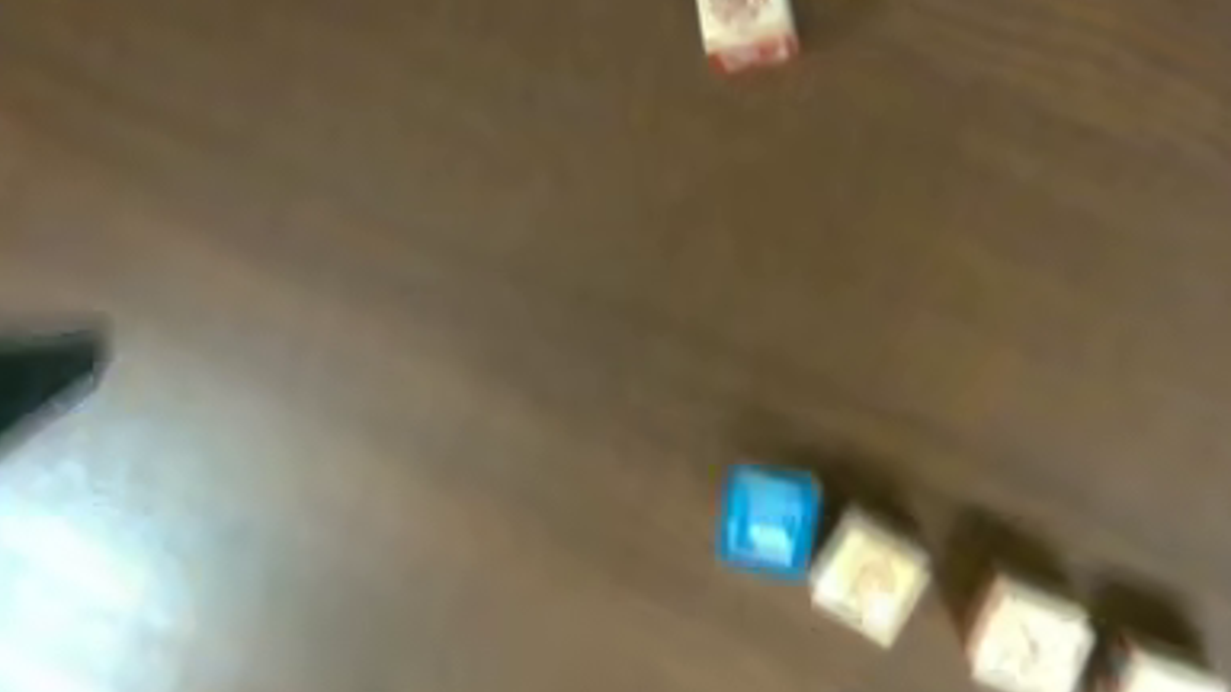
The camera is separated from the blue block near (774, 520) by 14 inches.
